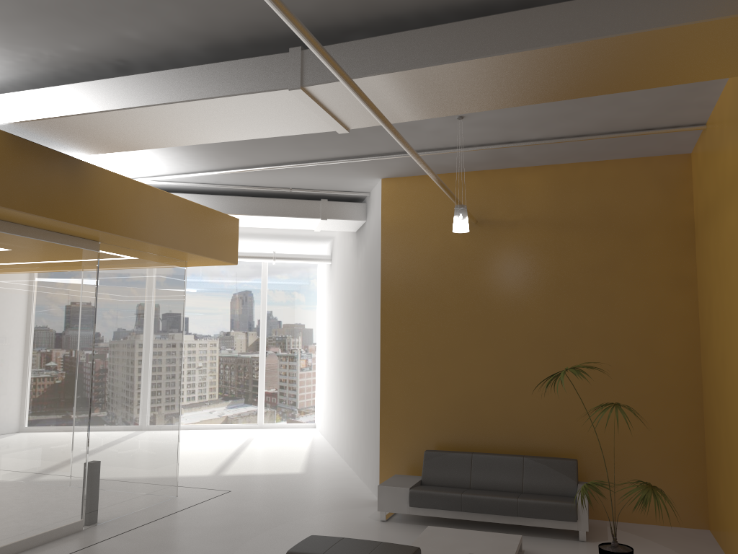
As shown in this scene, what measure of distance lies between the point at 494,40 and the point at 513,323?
186 inches

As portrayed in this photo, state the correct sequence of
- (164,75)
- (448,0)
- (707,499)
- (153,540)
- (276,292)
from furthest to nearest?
1. (276,292)
2. (707,499)
3. (153,540)
4. (164,75)
5. (448,0)

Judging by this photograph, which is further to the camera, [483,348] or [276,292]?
[276,292]

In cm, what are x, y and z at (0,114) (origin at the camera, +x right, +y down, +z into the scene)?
(-335, -148, 582)

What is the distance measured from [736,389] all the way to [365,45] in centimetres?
446

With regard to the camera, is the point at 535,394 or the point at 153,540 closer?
the point at 153,540

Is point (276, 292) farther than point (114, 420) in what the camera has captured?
Yes

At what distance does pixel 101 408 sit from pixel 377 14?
550cm

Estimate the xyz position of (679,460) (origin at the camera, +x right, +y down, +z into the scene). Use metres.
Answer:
(3.69, 2.18, 7.60)

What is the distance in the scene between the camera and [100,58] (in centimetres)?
546

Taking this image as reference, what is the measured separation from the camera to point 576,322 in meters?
8.15

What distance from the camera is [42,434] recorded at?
6719 millimetres

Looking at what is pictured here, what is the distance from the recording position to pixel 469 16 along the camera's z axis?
4.72 m

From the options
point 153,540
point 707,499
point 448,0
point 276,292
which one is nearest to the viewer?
point 448,0

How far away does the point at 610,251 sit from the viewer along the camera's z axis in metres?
8.11

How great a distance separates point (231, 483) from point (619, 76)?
25.8 ft

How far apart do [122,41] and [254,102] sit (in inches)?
46.2

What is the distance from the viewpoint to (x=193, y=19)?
4796mm

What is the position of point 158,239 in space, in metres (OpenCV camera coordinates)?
(-2.57, -0.46, 7.83)

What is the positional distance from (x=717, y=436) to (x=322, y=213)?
20.4ft

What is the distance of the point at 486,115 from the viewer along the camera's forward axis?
22.0ft

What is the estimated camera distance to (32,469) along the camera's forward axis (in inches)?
259

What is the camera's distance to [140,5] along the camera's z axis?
4.61m
